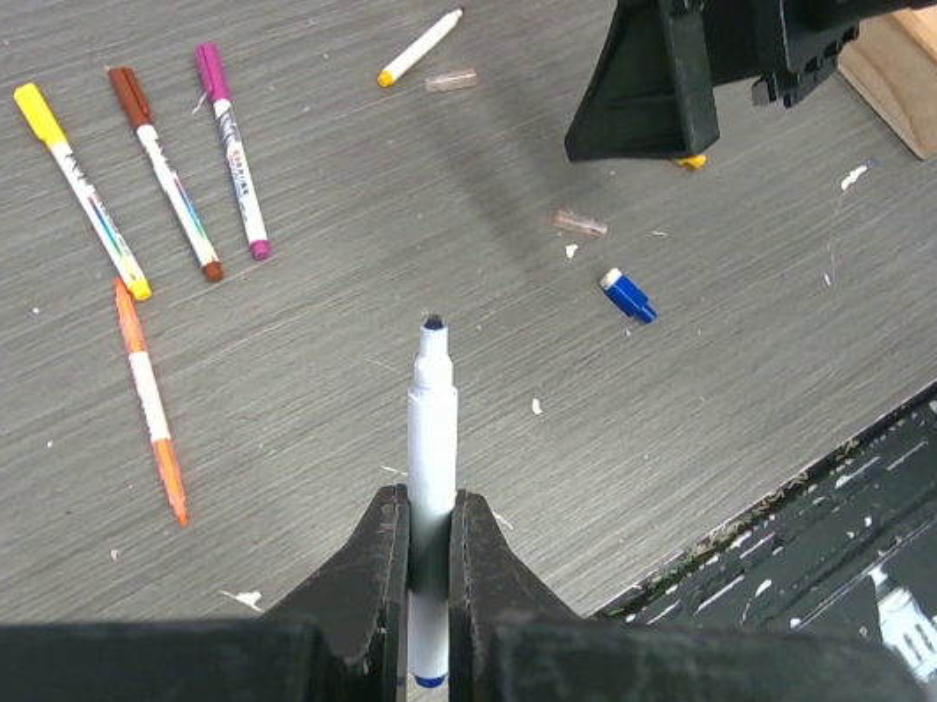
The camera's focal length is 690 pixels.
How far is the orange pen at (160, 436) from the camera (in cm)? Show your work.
True span ~ 13.6 cm
Edges: (116, 279), (185, 524)
Span in pixels = sqrt((185 - 116)**2 + (524 - 279)**2) = 255 px
Depth = focal length * true span / span in pixels = 690 * 13.6 / 255 = 36.8 cm
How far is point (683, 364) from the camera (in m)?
0.428
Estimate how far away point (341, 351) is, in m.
0.387
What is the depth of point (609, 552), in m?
0.389
